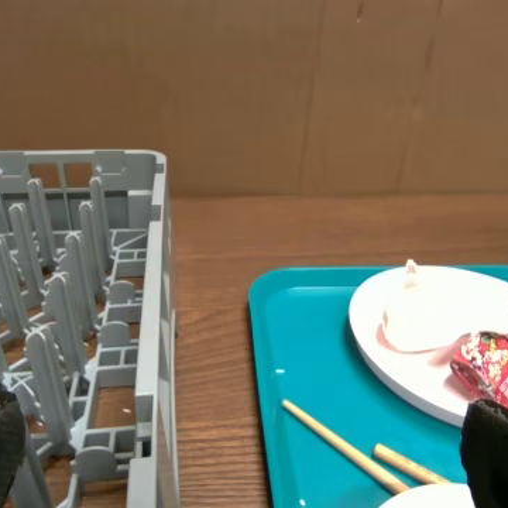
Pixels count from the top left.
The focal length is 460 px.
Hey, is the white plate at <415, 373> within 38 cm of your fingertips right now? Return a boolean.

true

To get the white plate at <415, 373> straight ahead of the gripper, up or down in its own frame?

down

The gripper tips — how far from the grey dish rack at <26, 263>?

32.9 cm

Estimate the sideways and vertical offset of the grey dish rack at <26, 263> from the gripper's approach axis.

left 17.8 cm; down 9.6 cm

